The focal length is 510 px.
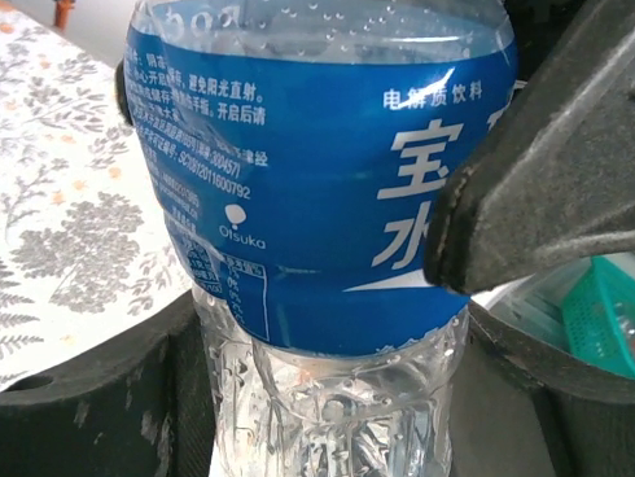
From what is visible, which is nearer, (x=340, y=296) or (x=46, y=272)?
(x=340, y=296)

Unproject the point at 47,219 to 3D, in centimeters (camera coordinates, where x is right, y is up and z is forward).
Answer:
(-26.3, 1.9, 49.5)

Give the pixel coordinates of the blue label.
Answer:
(319, 173)

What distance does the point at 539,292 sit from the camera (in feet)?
2.86

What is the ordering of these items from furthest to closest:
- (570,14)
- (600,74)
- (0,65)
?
(0,65), (570,14), (600,74)

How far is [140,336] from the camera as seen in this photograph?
0.330 ft

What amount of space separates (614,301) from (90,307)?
799 millimetres

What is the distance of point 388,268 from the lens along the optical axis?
0.08m

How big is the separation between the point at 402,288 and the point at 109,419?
4.8cm

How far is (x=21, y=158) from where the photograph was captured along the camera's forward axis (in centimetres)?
52.3

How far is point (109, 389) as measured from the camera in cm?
7.2

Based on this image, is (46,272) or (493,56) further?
(46,272)

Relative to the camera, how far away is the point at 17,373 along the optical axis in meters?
0.40

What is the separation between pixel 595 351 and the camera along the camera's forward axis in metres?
0.74

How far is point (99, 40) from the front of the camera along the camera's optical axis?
751 mm

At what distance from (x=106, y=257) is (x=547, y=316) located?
27.03 inches

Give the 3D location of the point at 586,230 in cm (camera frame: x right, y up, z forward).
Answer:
(3.6, 0.1, 6.8)
